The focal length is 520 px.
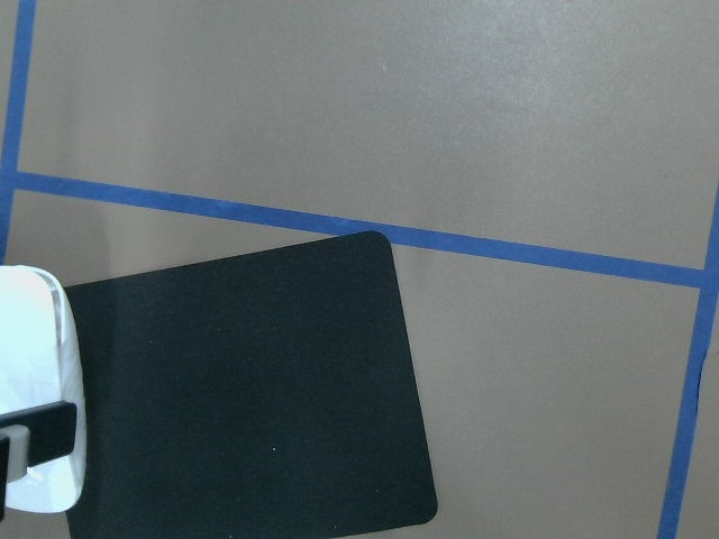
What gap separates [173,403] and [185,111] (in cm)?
16.4

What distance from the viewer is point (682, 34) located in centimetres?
27.7

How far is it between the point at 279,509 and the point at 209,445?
0.174 ft

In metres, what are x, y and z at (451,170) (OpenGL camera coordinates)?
(0.050, 0.053, -0.283)

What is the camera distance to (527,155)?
0.282 meters

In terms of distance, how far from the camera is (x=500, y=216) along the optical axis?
28.3 centimetres

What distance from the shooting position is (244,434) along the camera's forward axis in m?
0.290

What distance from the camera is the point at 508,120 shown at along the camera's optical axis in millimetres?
282

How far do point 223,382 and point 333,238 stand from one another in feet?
0.332

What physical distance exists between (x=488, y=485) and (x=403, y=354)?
0.087m

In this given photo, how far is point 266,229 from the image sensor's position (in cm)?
28.8

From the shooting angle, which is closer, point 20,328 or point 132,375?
point 20,328

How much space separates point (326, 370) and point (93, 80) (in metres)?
0.208

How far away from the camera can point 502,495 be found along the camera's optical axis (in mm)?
286

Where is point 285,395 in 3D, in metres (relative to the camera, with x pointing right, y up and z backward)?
(-0.041, -0.071, -0.288)

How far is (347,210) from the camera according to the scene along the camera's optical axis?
0.286 metres

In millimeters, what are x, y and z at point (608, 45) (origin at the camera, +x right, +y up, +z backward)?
(134, 120, -279)

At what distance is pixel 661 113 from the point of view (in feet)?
0.913

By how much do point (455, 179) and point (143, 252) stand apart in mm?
179

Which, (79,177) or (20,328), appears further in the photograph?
(79,177)
